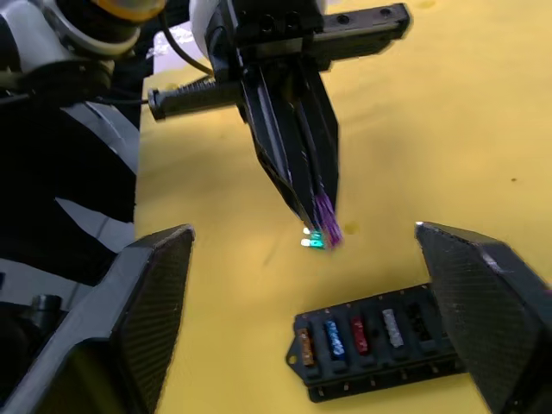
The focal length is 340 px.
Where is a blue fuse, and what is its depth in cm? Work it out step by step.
Position in the image: (336, 345)
Edges: (330, 320), (339, 360)
Apparent span = sqrt((339 - 330)**2 + (360 - 320)**2) = 41 px
Actual span ~ 2.1 cm
Depth = focal length * actual span / apparent span = 340 * 2.1 / 41 = 17.4 cm
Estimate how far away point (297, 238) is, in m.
0.255
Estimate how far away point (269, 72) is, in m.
0.145
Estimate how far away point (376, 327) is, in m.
0.184
